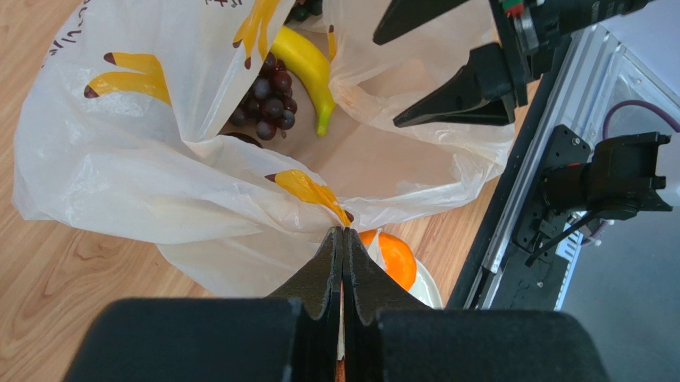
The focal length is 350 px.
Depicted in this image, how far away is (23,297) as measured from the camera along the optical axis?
0.969ft

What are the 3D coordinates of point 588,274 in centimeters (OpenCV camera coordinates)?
(35.7, 11.7, 49.9)

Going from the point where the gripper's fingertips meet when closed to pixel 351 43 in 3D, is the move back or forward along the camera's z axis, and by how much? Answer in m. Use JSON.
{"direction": "forward", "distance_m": 0.153}

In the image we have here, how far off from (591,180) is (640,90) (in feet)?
1.065

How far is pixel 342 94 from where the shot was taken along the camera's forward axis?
0.327 metres

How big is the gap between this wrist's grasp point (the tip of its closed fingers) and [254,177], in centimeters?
5.0

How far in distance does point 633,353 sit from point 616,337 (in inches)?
1.61

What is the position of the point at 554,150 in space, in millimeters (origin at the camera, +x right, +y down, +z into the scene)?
(303, -63, 494)

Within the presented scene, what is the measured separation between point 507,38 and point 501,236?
14.04 inches

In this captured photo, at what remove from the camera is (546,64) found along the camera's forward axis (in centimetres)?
17.9

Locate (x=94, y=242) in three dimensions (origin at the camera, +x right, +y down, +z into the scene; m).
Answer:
(-0.231, 0.044, 0.315)

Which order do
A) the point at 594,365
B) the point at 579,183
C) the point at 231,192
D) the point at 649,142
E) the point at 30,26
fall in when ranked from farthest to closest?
the point at 579,183 → the point at 649,142 → the point at 30,26 → the point at 231,192 → the point at 594,365

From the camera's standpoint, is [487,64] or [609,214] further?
[609,214]

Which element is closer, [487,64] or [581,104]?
[487,64]

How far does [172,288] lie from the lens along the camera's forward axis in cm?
33.2

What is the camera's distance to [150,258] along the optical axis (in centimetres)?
32.8

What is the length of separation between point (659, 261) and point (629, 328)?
12.8cm

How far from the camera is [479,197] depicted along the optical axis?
0.456 metres

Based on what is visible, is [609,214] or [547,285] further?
[547,285]

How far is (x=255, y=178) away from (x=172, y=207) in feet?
0.144

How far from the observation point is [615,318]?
0.506 metres

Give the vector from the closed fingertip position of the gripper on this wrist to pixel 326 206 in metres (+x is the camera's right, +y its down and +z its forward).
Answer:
(-0.007, -0.014, 0.000)

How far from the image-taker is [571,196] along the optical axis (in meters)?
0.438

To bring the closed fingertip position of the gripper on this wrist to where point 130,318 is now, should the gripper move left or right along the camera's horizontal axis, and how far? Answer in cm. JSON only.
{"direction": "left", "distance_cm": 1.9}

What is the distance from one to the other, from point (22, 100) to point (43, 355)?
0.746ft

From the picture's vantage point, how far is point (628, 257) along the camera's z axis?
1.733 ft

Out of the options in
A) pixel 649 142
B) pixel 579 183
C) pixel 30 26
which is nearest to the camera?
pixel 30 26
